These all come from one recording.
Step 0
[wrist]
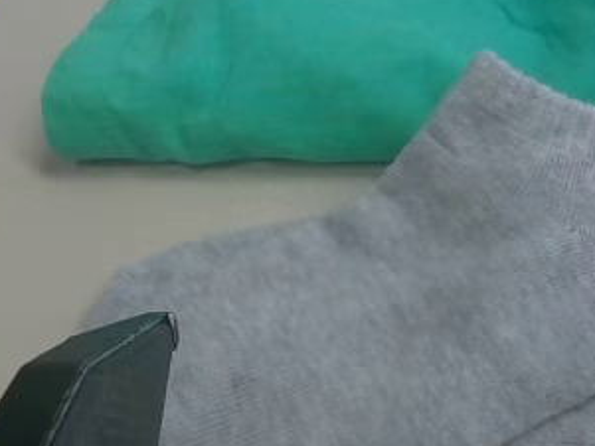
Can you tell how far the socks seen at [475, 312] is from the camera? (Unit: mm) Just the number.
163
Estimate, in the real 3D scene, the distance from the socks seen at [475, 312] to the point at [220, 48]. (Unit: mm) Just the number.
124
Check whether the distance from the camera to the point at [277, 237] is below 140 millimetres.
No.
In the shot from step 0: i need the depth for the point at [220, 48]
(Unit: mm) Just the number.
244
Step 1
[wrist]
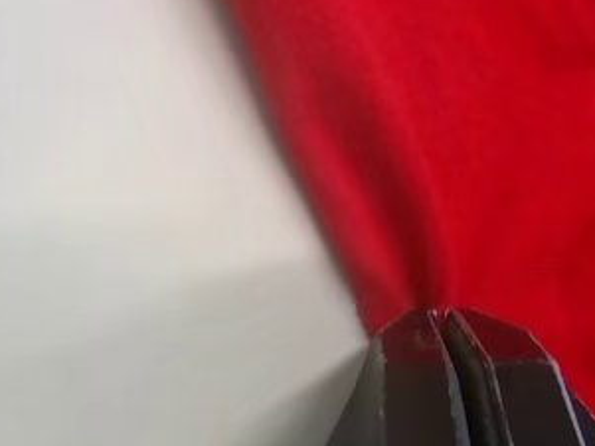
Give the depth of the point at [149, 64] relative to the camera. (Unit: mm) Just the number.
99
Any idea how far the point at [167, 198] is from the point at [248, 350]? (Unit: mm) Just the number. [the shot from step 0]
78
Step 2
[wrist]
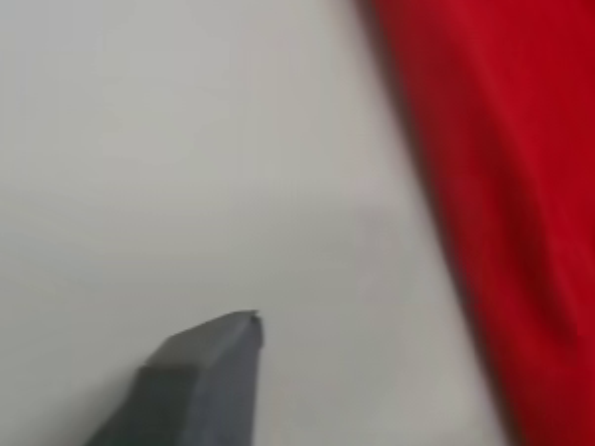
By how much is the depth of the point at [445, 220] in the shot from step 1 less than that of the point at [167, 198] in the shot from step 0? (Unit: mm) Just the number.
135
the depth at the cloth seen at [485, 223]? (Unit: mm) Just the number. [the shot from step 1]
104
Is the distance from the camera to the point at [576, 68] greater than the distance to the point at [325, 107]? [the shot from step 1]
Yes.
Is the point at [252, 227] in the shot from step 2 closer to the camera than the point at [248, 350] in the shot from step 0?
Yes.
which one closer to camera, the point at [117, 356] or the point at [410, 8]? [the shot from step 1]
point at [117, 356]
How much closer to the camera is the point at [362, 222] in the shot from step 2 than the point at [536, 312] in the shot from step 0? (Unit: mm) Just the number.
34
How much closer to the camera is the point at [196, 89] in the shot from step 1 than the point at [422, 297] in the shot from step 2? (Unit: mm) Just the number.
21
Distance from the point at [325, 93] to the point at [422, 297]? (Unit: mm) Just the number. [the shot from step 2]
37
